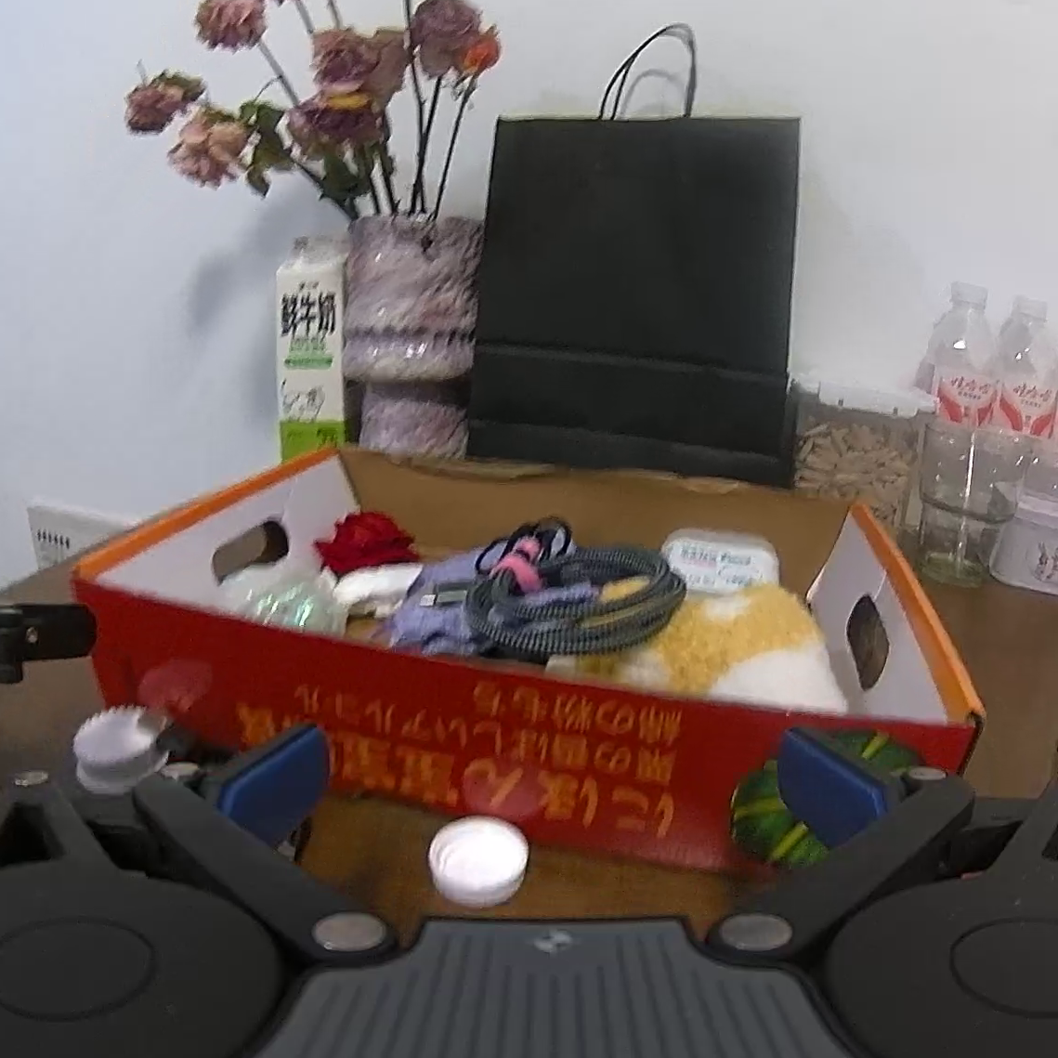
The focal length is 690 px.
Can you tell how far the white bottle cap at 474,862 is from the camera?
The photo places the white bottle cap at 474,862 at a depth of 7.7 inches.
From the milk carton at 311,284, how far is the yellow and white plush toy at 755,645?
The estimated distance from the yellow and white plush toy at 755,645 to the milk carton at 311,284 is 21.6 inches.
